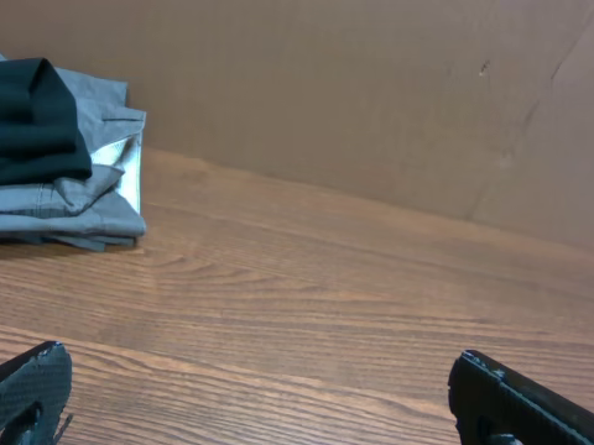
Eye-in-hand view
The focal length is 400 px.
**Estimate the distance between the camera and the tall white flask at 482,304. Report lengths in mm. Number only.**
No tall white flask in view

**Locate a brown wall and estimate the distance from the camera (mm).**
363,85, 552 millimeters

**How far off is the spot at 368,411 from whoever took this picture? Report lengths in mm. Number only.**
298

